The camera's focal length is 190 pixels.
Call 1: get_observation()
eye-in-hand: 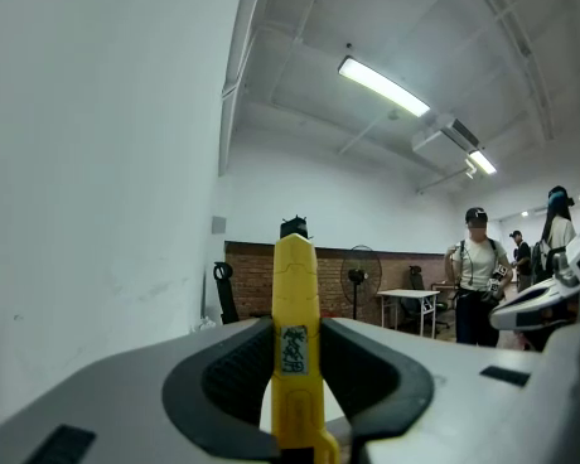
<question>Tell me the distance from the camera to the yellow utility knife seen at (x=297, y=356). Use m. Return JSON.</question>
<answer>{"answer_m": 0.10}</answer>
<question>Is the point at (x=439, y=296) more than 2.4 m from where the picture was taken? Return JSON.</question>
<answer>{"answer": true}</answer>
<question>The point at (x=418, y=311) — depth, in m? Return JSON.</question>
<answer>{"answer_m": 2.75}</answer>
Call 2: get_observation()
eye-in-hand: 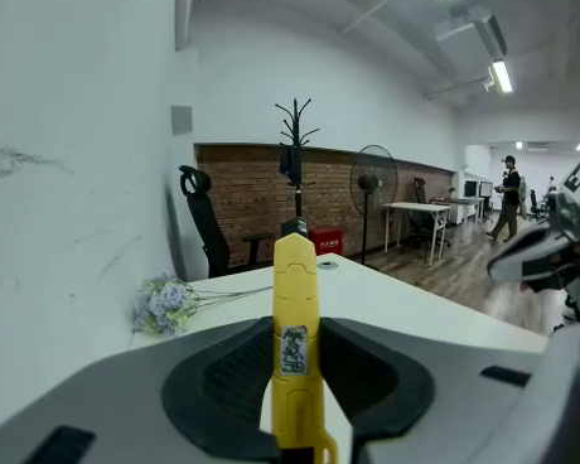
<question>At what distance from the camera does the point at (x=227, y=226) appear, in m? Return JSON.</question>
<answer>{"answer_m": 1.83}</answer>
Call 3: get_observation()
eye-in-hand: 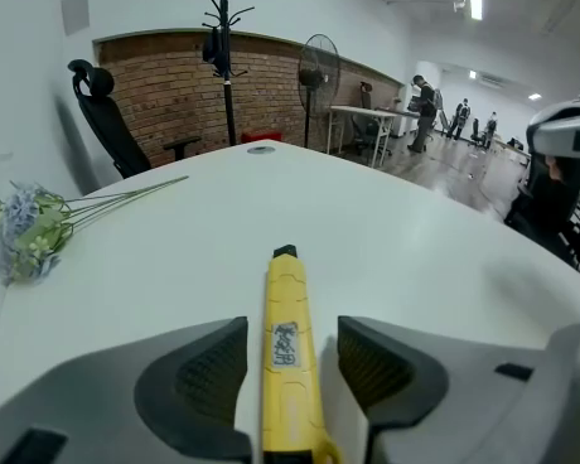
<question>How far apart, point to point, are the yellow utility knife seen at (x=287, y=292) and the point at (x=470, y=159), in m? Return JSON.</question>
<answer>{"answer_m": 6.11}</answer>
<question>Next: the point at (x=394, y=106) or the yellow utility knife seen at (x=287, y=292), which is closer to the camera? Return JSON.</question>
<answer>{"answer": "yellow utility knife seen at (x=287, y=292)"}</answer>
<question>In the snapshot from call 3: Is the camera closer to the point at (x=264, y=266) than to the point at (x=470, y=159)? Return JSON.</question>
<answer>{"answer": true}</answer>
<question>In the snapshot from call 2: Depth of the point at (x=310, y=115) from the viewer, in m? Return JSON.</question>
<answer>{"answer_m": 1.83}</answer>
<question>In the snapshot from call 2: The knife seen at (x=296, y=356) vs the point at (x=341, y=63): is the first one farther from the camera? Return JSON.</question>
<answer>{"answer": false}</answer>
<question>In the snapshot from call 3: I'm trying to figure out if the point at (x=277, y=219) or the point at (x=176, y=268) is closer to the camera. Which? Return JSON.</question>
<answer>{"answer": "point at (x=176, y=268)"}</answer>
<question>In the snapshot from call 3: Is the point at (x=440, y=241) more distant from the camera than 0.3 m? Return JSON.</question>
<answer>{"answer": false}</answer>
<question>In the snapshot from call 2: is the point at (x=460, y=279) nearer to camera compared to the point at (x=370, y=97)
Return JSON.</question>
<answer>{"answer": true}</answer>
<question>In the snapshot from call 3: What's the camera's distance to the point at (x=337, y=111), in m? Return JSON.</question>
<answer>{"answer_m": 2.52}</answer>
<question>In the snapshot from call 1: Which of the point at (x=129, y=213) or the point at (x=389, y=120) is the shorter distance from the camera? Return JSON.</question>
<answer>{"answer": "point at (x=129, y=213)"}</answer>
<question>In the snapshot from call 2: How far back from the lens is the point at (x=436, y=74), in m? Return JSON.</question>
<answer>{"answer_m": 2.45}</answer>
